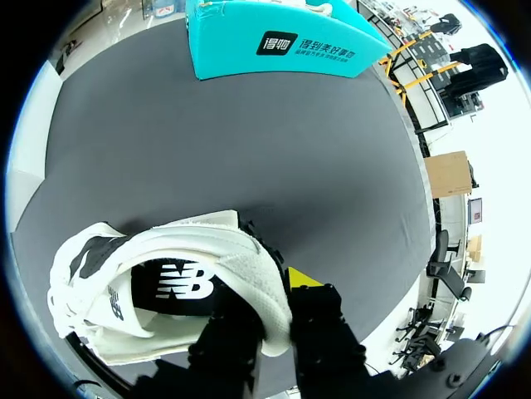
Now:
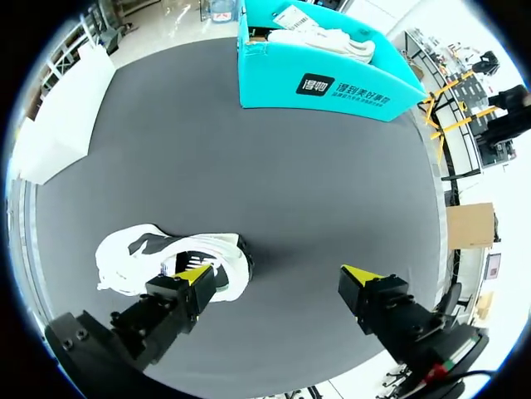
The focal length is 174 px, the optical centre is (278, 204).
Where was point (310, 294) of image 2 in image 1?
[316, 266]
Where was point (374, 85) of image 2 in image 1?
[338, 39]
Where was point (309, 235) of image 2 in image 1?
[299, 201]
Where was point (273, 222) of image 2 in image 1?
[257, 194]
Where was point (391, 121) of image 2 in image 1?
[356, 77]
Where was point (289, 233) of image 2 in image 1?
[278, 203]
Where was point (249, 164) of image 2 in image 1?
[216, 135]
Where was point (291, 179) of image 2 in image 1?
[267, 143]
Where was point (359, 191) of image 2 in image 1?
[340, 146]
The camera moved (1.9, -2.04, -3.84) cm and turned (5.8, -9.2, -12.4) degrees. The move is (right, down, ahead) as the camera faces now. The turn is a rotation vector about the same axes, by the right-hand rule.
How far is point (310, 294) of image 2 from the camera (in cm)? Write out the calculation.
In image 1: (316, 266)
Lens distortion: too large to triangulate
Depth by eye: about 29.0 cm
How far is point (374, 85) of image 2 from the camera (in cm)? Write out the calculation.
In image 1: (338, 39)
Lens distortion: too large to triangulate
Depth by eye: about 23.2 cm
